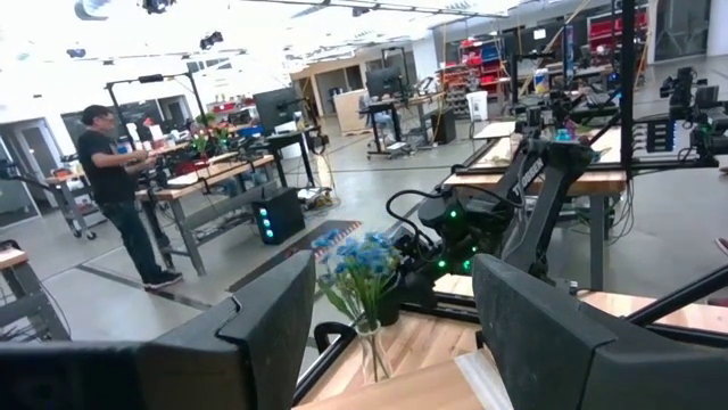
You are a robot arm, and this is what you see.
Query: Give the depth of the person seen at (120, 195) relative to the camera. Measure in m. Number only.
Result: 3.19
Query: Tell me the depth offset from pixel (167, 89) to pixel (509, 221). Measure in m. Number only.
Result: -4.27
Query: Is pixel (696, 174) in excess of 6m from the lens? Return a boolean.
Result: false
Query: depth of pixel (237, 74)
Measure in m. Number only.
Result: 5.25
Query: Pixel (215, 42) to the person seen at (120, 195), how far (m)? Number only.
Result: 2.83
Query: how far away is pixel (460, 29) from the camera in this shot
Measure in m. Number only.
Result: 5.10
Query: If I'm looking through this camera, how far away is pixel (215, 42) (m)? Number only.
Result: 5.02
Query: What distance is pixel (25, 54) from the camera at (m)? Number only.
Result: 4.65
